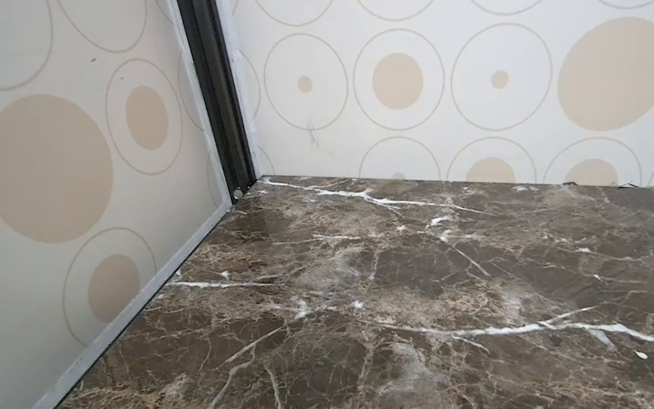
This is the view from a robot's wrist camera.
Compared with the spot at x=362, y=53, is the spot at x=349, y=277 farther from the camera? no
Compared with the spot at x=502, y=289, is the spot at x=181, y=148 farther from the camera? yes
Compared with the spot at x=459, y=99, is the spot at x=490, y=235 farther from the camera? no
